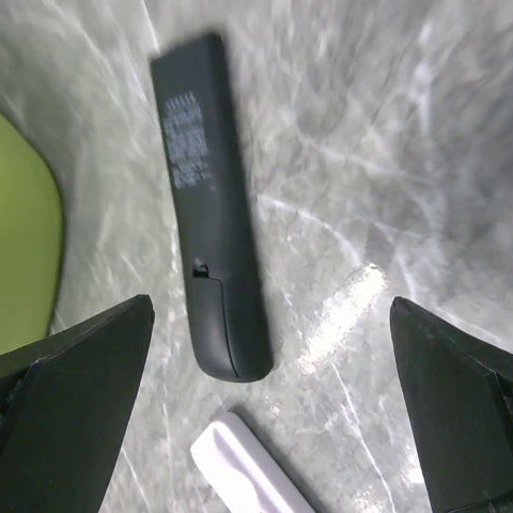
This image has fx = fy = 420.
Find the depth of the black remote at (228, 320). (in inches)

Looks like 8.8 inches.

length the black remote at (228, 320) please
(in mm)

It measures roughly 178 millimetres.

